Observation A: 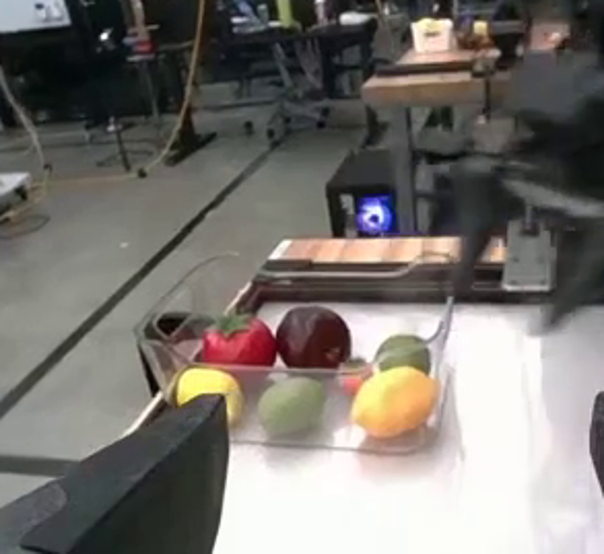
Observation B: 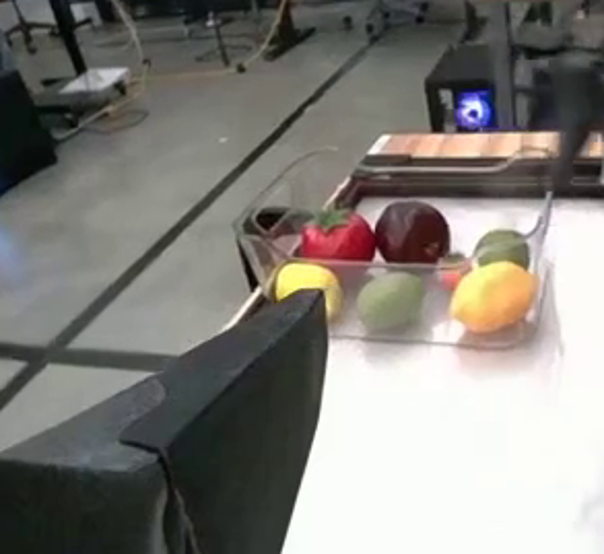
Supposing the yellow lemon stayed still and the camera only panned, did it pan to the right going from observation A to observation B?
No
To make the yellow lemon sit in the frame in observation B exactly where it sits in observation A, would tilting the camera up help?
Yes
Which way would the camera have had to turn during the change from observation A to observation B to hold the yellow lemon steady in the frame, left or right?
Right
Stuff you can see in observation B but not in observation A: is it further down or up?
Down
